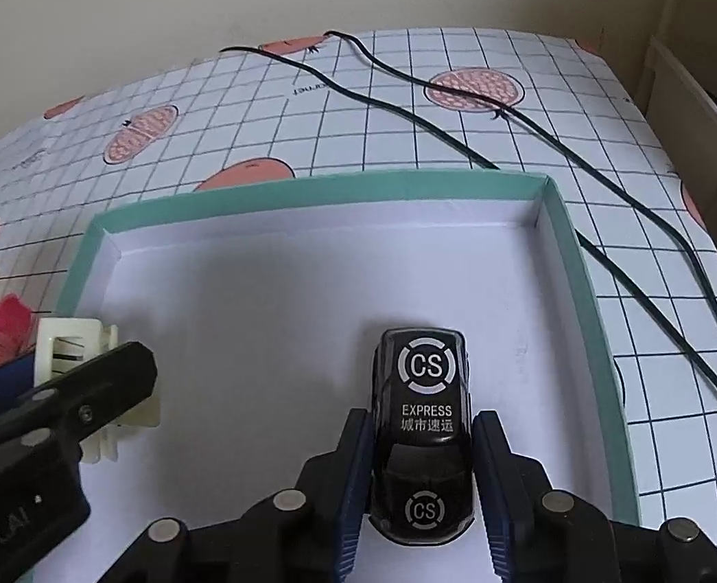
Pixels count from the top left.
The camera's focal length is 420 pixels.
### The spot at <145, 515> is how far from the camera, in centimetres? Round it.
14 centimetres.

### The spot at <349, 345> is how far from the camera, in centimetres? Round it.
17 centimetres.

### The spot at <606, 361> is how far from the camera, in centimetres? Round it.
12 centimetres.

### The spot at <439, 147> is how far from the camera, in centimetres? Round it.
23 centimetres.

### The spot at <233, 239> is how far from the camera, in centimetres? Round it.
20 centimetres.

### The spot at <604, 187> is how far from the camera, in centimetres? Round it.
20 centimetres.

